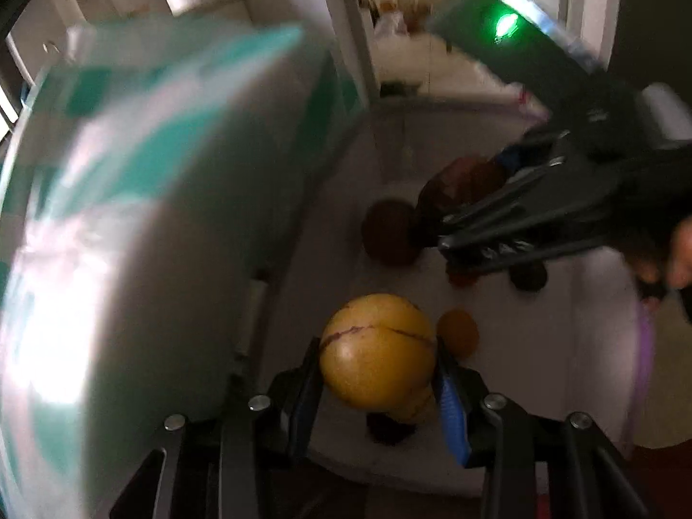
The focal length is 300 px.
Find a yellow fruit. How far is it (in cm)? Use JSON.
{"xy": [378, 344], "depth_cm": 8.9}
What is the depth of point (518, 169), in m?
0.171
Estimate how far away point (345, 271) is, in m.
0.303
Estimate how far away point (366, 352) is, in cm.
8.8
